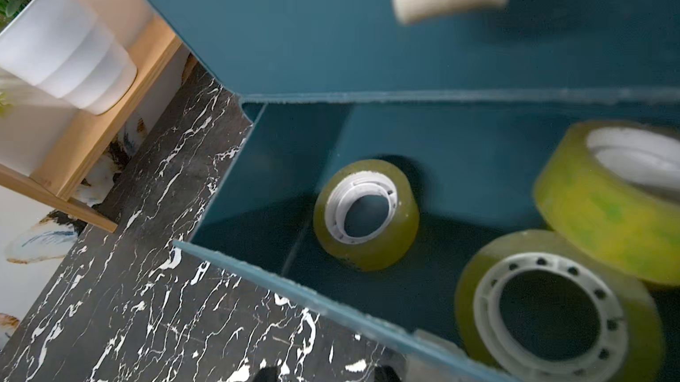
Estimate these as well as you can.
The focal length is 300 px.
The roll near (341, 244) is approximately 56 mm in width.
